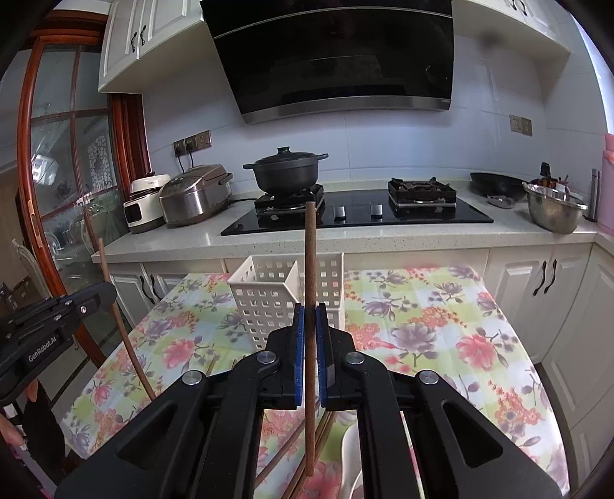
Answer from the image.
I'm trying to figure out if the spot at pixel (377, 237) or the spot at pixel (340, 222) is closer to the camera. Which? The spot at pixel (377, 237).
Compared to the spot at pixel (423, 382), how much farther from the lens is the spot at pixel (312, 267)? 5.8 centimetres.
Which is farther out, the spot at pixel (225, 330) or the spot at pixel (361, 177)? The spot at pixel (361, 177).
Work out how far the spot at pixel (388, 179) is from the spot at pixel (377, 237). 62.0 centimetres.
